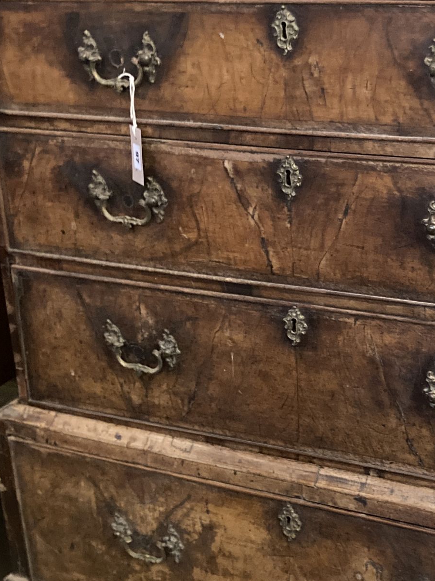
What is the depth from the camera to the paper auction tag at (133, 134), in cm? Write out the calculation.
Edges: (124, 69), (141, 185)
Physical size parallel to the image plane ≈ 16.1 cm
Apparent size = √((141 − 124)² + (185 − 69)²) = 117 px
Focal length ≈ 1020 px
Depth = focal length × physical size / apparent size = 1020 × 16.1 / 117 = 140.4 cm
